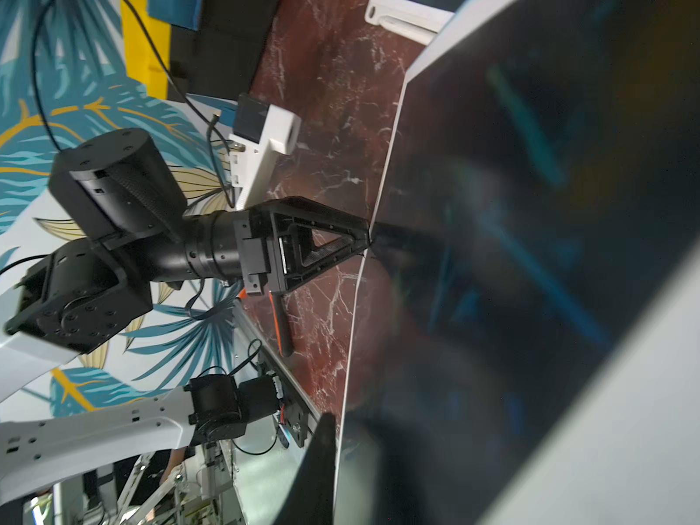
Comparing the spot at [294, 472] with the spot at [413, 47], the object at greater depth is the spot at [294, 472].
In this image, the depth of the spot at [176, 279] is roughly 26 centimeters.
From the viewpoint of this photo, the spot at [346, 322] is 35 centimeters away.
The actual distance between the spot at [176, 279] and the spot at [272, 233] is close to 11 centimeters.
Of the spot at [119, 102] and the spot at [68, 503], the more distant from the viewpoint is the spot at [68, 503].
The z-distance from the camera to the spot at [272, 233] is 23 centimeters.
